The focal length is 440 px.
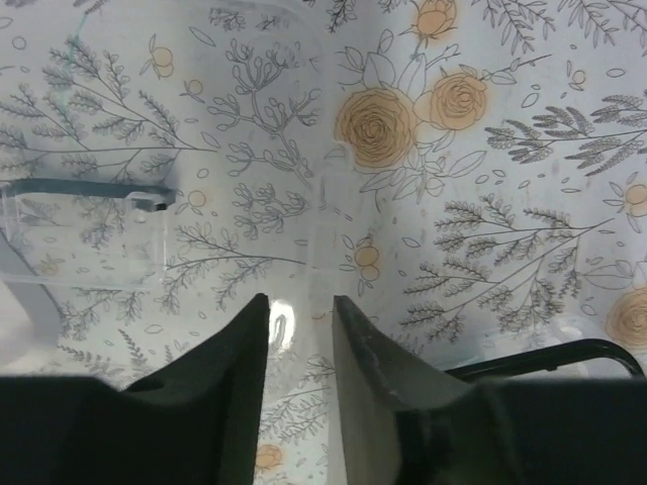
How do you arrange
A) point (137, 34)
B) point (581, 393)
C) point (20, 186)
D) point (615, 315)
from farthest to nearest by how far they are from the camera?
point (615, 315) > point (20, 186) > point (137, 34) > point (581, 393)

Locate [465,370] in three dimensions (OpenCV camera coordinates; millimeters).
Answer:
(57, 52, 178)

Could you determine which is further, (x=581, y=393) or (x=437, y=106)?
(x=437, y=106)

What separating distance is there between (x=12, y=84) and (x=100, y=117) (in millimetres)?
45

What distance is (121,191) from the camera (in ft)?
0.734

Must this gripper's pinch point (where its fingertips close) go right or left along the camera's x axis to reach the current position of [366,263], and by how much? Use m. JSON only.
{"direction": "right", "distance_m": 0.031}

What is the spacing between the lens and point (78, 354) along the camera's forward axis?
0.827ft

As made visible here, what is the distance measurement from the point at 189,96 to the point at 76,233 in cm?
9.8

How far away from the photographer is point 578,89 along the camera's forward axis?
0.695 feet

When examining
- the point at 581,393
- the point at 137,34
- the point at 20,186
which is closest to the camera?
the point at 581,393

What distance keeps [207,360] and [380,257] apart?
0.159 metres

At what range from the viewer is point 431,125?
0.709 ft

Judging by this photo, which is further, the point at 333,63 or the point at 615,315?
the point at 615,315

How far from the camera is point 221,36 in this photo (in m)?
0.204

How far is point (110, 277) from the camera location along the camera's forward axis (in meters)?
0.238

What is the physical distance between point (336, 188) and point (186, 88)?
0.088 m

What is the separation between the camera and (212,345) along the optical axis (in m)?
0.096

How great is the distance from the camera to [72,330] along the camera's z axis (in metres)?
0.248

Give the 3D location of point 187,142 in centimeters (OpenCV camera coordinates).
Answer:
(-6.9, -5.0, 21.7)

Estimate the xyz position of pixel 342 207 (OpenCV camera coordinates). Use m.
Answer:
(0.009, -0.018, 0.228)

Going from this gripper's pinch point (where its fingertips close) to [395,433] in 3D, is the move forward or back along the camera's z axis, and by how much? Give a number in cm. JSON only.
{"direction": "back", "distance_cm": 10.0}

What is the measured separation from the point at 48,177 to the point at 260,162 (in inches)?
4.43

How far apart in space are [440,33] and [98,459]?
217mm

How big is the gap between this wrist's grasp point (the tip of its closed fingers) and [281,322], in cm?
10.2

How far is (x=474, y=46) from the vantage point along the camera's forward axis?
0.676 ft

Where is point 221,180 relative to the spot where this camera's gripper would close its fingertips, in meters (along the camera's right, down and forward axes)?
(-0.045, -0.052, 0.074)
